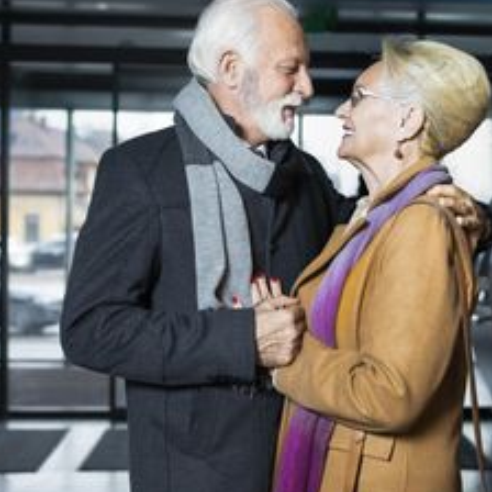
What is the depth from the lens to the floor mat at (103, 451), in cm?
620.7
